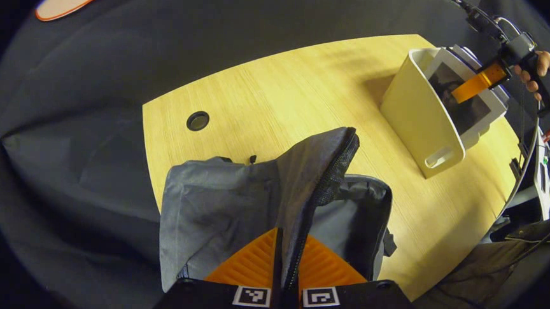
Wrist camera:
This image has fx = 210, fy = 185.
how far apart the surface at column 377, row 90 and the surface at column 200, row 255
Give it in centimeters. Approx. 60.8 centimeters.
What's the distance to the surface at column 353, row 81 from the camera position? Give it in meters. Approx. 0.501 meters.
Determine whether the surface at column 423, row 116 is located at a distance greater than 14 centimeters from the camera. Yes.
